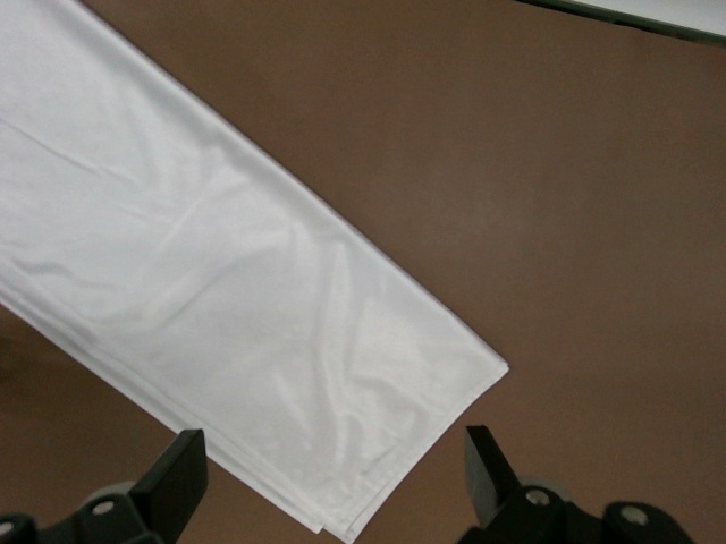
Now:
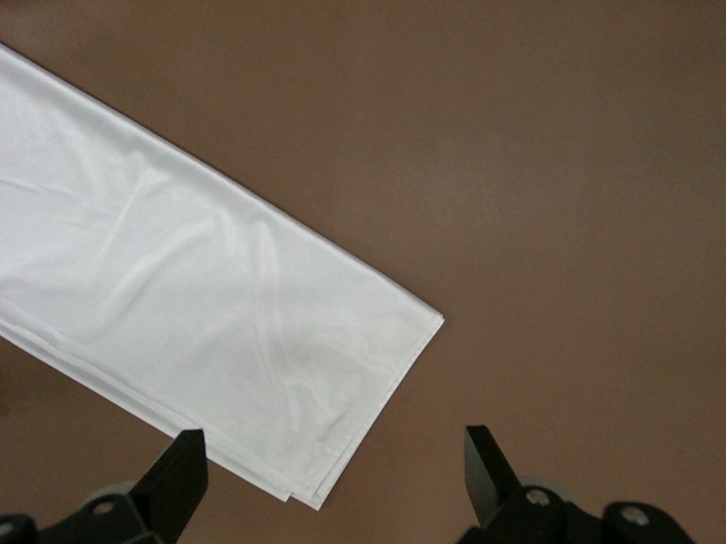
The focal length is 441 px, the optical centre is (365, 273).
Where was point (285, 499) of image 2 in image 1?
[317, 530]
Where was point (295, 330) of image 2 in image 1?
[356, 359]
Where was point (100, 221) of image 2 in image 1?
[162, 215]
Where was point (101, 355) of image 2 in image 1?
[140, 358]
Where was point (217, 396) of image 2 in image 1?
[261, 417]
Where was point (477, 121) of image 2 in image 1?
[570, 176]
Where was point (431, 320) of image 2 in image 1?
[496, 367]
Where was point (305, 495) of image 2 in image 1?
[339, 529]
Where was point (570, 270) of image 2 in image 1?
[632, 335]
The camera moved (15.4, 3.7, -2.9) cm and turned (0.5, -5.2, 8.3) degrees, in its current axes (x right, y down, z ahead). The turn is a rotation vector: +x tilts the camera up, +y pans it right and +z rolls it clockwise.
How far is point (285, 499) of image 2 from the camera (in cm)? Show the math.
In image 1: (317, 530)
Lens distortion: small
Corrected for the turn = (317, 530) rotated by (-0.5, 5.2, -8.3) degrees = (395, 536)
Shift in x = 395 - 285 = 110 px
Pixels from centre = 395 - 365 = 30 px
Depth = (focal length * move right - pixels from centre * move ahead) / shift = (441 * 15.4 - 30 * (-2.9)) / 110 = (6791.4 - (-87)) / 110 = 6878.4 / 110 = 62.5 cm
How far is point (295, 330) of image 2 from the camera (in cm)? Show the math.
In image 1: (356, 359)
Lens distortion: small
Corrected for the turn = (356, 359) rotated by (-0.5, 5.2, -8.3) degrees = (409, 361)
Shift in x = 409 - 295 = 114 px
Pixels from centre = 409 - 365 = 44 px
Depth = (focal length * move right - pixels from centre * move ahead) / shift = (441 * 15.4 - 44 * (-2.9)) / 114 = (6791.4 - (-127.6)) / 114 = 6919 / 114 = 60.7 cm
